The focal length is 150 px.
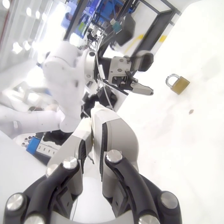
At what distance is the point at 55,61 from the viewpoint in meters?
0.364

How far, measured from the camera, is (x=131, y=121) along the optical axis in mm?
660

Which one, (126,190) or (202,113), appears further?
(202,113)

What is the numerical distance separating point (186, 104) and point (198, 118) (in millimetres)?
68

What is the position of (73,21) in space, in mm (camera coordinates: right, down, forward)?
(-337, -783, 1332)

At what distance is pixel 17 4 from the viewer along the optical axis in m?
4.192

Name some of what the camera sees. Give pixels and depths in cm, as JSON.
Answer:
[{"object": "padlock", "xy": [178, 83], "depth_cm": 45.5}]

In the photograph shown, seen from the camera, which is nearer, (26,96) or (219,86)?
(219,86)

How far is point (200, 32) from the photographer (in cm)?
52.1

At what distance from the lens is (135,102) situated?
0.714 m

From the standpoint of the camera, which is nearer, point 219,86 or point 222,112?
point 222,112

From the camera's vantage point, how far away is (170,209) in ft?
0.222

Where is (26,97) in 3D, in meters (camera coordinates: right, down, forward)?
(-2.967, -0.525, 5.066)

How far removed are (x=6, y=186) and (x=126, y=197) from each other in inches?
15.22

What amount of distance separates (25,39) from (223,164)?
636.4cm

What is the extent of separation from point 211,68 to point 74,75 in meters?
0.354

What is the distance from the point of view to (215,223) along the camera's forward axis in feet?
0.776

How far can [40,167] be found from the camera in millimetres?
444
